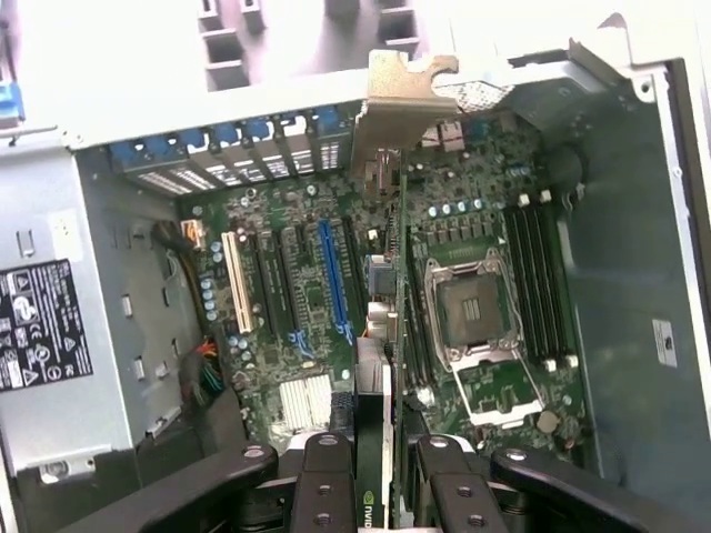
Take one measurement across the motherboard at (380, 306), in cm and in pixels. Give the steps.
True span: about 30.7 cm
Opposite edges: (223, 328), (564, 282)
Apparent span = sqrt((564 - 223)^2 + (328 - 282)^2) = 344 px
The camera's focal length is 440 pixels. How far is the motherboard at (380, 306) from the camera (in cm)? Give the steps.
Depth = focal length * true span / apparent span = 440 * 30.7 / 344 = 39.3 cm
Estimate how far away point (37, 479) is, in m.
0.23
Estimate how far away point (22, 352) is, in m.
0.23
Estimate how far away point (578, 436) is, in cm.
39.9
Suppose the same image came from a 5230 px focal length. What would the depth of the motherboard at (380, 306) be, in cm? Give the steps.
Depth = focal length * true span / apparent span = 5230 * 30.7 / 344 = 466.7 cm
